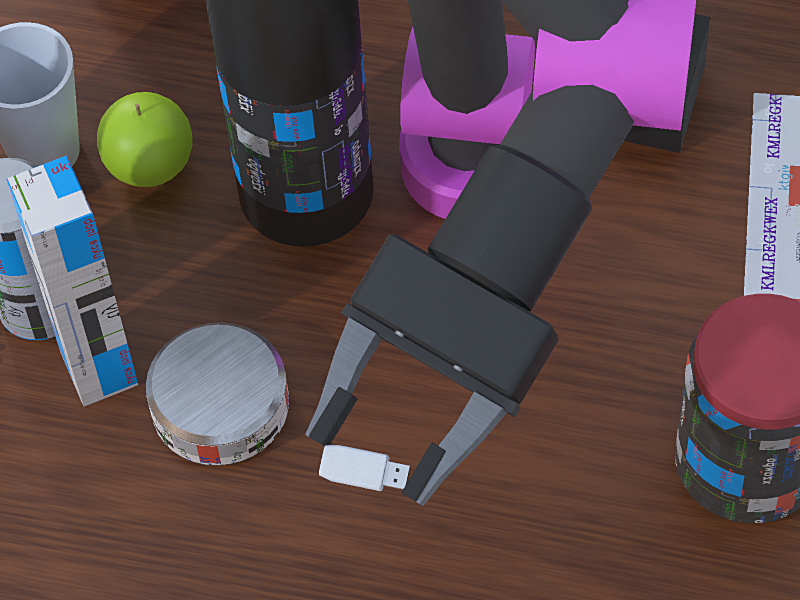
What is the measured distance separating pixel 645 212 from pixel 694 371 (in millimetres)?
221

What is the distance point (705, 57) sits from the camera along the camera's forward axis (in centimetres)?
161.6

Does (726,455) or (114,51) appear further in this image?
(114,51)

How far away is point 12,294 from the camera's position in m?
1.49

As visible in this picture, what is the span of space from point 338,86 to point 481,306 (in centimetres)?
28.5

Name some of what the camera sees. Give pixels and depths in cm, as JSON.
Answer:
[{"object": "cup", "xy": [32, 78], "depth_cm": 158.6}, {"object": "box", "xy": [73, 279], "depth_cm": 139.4}]

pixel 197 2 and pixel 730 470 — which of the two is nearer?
pixel 730 470

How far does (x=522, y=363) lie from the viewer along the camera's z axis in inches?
46.80

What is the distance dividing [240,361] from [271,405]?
3.6 cm

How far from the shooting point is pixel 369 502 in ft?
4.83

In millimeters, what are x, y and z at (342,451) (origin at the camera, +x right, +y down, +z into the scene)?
(-28, 75, 1212)

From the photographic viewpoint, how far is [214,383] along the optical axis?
1478mm

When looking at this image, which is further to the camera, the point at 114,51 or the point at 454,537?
the point at 114,51

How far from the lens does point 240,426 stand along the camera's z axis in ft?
4.80

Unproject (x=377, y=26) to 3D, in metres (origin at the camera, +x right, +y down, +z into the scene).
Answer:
(-0.015, -0.185, 1.656)

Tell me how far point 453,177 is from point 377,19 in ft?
0.54

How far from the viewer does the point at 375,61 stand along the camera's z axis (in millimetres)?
1641

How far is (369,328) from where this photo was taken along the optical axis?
1.22m
